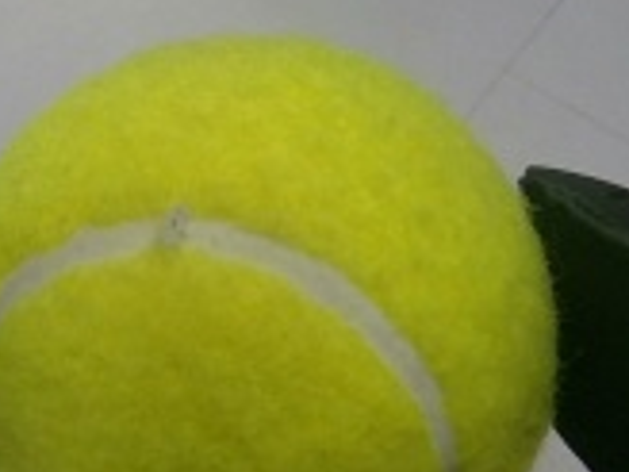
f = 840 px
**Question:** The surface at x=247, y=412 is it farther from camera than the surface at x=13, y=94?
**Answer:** no

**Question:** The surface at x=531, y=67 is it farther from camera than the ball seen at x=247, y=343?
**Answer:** yes

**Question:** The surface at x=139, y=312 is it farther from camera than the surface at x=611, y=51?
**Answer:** no

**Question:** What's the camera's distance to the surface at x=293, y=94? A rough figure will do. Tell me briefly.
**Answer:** 84 mm or so.

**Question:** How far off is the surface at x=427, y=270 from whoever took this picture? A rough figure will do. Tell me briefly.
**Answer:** Looks like 80 mm.

